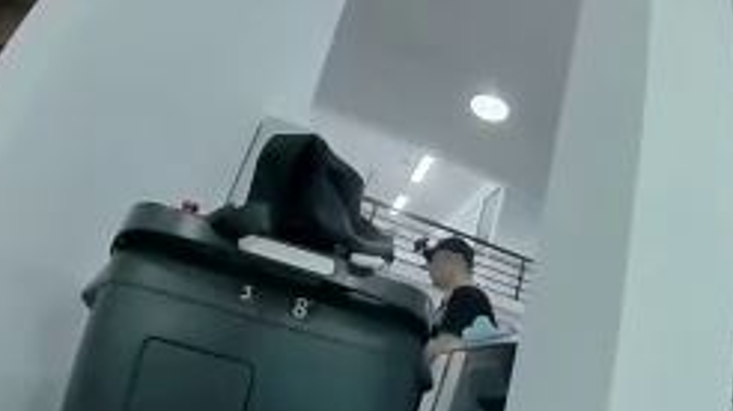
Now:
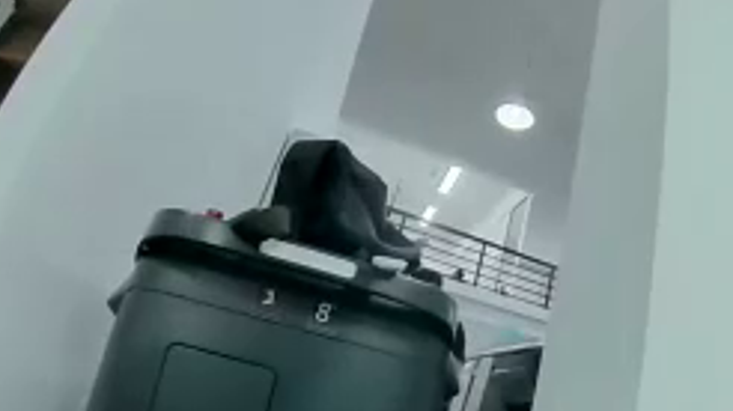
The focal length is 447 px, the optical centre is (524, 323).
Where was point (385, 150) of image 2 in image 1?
[358, 138]
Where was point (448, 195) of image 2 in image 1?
[420, 183]
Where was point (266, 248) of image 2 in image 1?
[245, 244]
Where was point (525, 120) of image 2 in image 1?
[500, 112]
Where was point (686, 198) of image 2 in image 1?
[660, 204]
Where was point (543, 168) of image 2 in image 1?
[518, 160]
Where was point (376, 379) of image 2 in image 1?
[352, 374]
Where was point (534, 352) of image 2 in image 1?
[508, 348]
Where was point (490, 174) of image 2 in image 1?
[463, 163]
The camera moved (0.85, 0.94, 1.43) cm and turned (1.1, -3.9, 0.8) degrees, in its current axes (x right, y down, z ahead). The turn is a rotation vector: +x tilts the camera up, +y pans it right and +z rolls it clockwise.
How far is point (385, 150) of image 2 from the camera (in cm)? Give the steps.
Match in image 1: (358, 138)
Lens distortion: too large to triangulate
Depth by eye ≈ 594.6 cm
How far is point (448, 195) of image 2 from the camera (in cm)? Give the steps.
Match in image 1: (420, 183)
Lens distortion: small
With the camera's turn undone = (420, 183) rotated by (-1.1, 3.9, -0.8) degrees = (450, 195)
Parallax in x = 450 - 448 = 2 px, too small to triangulate
Depth by eye ≈ 652.2 cm
